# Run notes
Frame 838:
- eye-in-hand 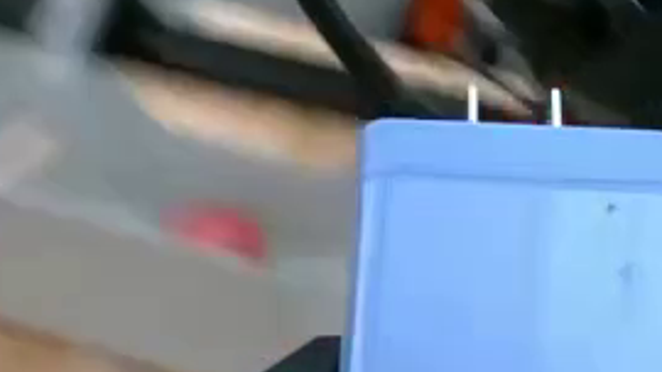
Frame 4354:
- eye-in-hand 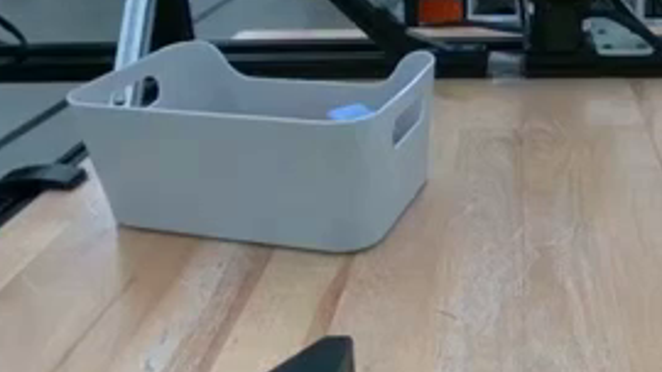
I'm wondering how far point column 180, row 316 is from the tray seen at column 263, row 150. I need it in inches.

4.0 inches

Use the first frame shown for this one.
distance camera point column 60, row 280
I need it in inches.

14.1 inches

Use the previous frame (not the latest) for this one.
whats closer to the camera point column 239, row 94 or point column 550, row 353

point column 550, row 353

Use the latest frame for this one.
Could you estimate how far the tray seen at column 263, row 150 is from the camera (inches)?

17.6 inches

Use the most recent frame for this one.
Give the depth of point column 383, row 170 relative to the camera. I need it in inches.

17.6 inches

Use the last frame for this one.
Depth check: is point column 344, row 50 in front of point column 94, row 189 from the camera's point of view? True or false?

false

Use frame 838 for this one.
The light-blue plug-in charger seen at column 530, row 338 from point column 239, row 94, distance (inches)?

22.7 inches

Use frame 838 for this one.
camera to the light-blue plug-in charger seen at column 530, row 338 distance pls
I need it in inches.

3.5 inches

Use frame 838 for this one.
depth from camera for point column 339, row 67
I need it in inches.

26.8 inches

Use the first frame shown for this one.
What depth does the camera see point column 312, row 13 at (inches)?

24.2 inches

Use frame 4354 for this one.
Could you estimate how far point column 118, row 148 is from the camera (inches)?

18.8 inches

